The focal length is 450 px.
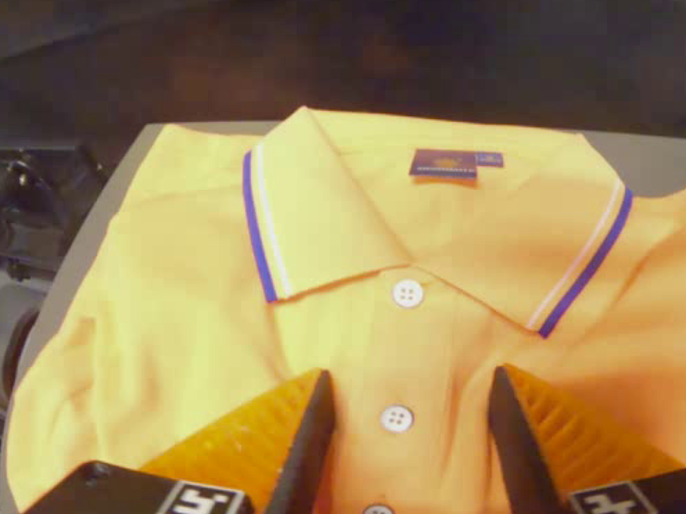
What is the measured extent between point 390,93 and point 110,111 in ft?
1.633

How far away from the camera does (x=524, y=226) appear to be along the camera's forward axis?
13.3 cm

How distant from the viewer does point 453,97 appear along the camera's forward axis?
22.66 inches

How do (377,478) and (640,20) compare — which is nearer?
(377,478)

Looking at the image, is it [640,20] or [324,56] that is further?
[324,56]

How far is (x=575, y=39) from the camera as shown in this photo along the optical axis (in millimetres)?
421

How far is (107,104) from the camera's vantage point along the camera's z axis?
661mm

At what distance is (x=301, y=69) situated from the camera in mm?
573

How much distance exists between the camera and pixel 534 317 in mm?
122

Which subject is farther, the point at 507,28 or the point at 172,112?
the point at 172,112

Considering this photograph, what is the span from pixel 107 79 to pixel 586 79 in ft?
2.400

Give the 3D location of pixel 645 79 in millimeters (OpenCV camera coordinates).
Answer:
(383, -257, 433)

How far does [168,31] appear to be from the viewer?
0.520m

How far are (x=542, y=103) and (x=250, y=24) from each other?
0.422 meters

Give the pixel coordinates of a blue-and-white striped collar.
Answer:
(351, 238)

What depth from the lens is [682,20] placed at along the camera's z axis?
0.319m

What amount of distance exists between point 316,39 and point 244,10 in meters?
0.109

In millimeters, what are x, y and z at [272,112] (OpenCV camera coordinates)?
(-116, -251, 655)
